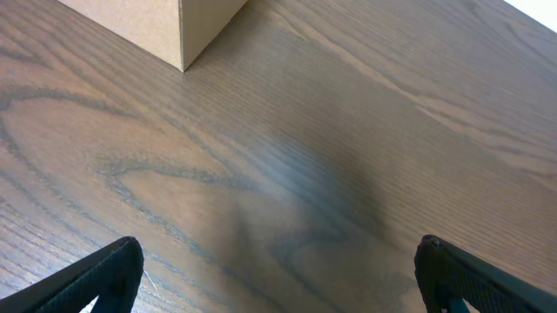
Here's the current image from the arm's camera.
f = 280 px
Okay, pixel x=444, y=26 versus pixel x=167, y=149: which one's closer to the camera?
pixel x=167, y=149
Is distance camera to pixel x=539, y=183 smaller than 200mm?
no
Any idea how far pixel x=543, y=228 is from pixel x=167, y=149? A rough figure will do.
383mm
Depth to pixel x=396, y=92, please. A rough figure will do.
317mm
